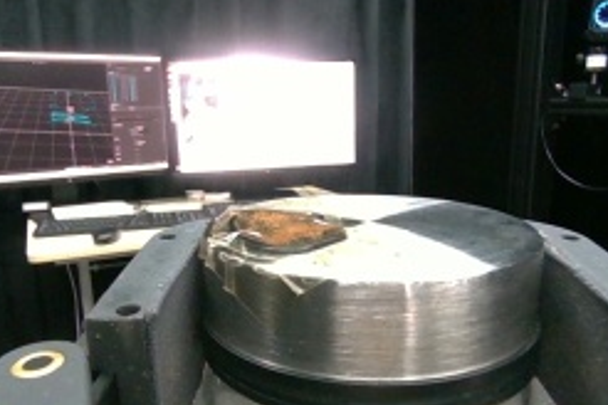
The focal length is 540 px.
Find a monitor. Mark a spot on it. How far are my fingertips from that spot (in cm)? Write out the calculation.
Where the fingertips would meet: pixel (354, 266), depth ≈ 11.4 cm
Monitor: pixel (48, 117), depth ≈ 164.7 cm
Forward = object depth − fingertip depth = 164.7 − 11.4 = 153.3 cm
Right of the fingertips ≈ -81.0 cm
Down from the fingertips ≈ -35.8 cm
Straight-line distance = √(forward² + right² + down²) = √(153.3² + (-81.0)² + (-35.8)²) = 177.0 cm
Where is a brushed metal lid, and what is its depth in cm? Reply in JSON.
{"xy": [394, 304], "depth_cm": 7.2}
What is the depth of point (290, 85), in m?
1.949
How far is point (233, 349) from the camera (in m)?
0.080
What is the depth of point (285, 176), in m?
2.158
